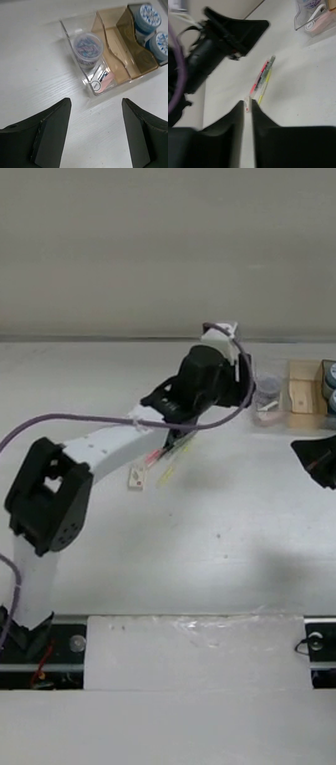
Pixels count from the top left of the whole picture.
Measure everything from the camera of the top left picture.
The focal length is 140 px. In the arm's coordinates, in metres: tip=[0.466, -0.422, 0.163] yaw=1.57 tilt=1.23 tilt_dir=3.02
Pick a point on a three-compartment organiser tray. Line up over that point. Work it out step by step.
Three-compartment organiser tray: at (93, 21)
Going straight down, the gripper lands at: (76, 115)
Offset right in the image ≈ 0.022 m
Offset up in the image ≈ 0.203 m
Image right, in the arm's axes = (cos(yaw), sin(yaw)) = (cos(1.57), sin(1.57)) = (0.001, 1.000)
Image up, in the arm's axes = (-sin(yaw), cos(yaw)) = (-1.000, 0.001)
Move = offset right × image right + offset up × image up = 0.022 × (0.001, 1.000) + 0.203 × (-1.000, 0.001) = (-0.203, 0.022) m
Target = tip + move = (0.466, -0.422) + (-0.203, 0.022) = (0.263, -0.400) m
Length of the move = √((-0.203)² + 0.022²) = 0.204 m
Lined up already (within 0.02 m)? 0.204 ≥ 0.02, so no
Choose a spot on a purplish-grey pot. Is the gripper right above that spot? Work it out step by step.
Purplish-grey pot: at (88, 47)
Going straight down, the gripper lands at: (76, 115)
Offset right in the image ≈ 0.009 m
Offset up in the image ≈ 0.124 m
Image right, in the arm's axes = (cos(yaw), sin(yaw)) = (cos(1.57), sin(1.57)) = (0.001, 1.000)
Image up, in the arm's axes = (-sin(yaw), cos(yaw)) = (-1.000, 0.001)
Move = offset right × image right + offset up × image up = 0.009 × (0.001, 1.000) + 0.124 × (-1.000, 0.001) = (-0.124, 0.009) m
Target = tip + move = (0.466, -0.422) + (-0.124, 0.009) = (0.342, -0.413) m
Length of the move = √((-0.124)² + 0.009²) = 0.124 m
Lined up (within 0.02 m)? 0.124 ≥ 0.02, so no
